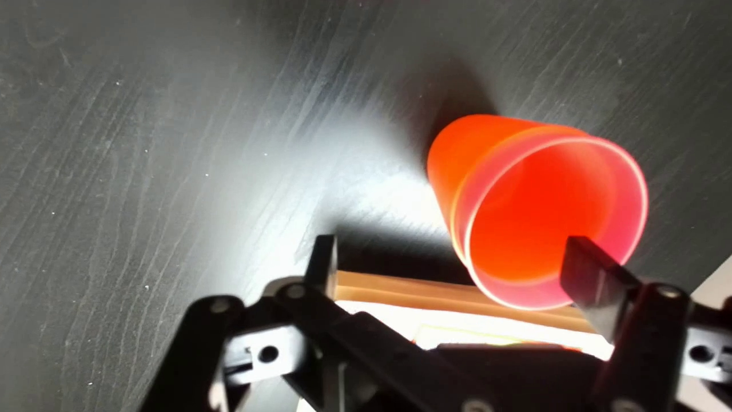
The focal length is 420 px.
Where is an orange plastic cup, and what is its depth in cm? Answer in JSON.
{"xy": [537, 183], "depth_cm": 24.2}
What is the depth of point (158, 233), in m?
0.253
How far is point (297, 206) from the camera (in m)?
0.258
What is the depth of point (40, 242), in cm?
24.7
